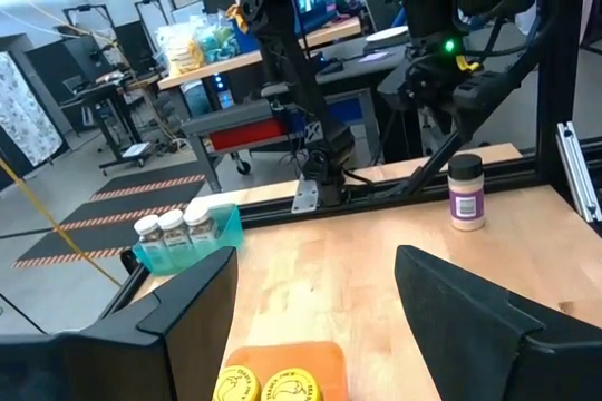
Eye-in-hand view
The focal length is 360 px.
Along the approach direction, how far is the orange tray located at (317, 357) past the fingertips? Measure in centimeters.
19.9 cm.
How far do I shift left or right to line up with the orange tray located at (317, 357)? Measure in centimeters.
2.8 cm right.
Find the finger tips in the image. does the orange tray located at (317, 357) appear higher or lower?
Lower.
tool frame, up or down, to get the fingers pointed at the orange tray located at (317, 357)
Down.
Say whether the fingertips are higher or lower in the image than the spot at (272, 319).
Higher.
